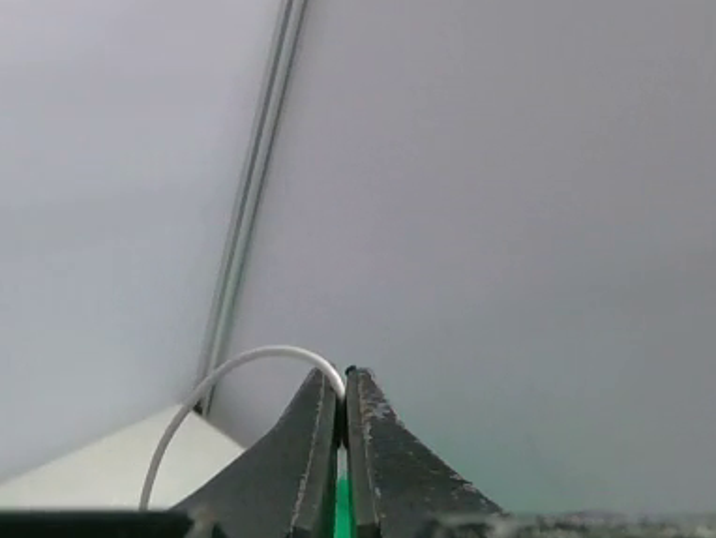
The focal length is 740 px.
**Question:** How do the point at x=670, y=192 and the point at x=492, y=454 compare, which is closer to the camera? Reply in plain English.
**Answer:** Looks like the point at x=670, y=192.

**Question:** How much distance separates the camera from the point at x=662, y=231? Reply in plain English.
**Answer:** Approximately 735 millimetres.

**Question:** Estimate how far from the lens the point at x=593, y=255 is. Reply in plain English.
**Answer:** Close to 780 millimetres.

**Question:** camera to the point at x=104, y=117 distance pls
Reply in plain English.
**Answer:** About 777 millimetres.

**Question:** What's the z-distance of the point at x=179, y=497 from the camera? Reply in plain English.
**Answer:** It's 998 millimetres away.

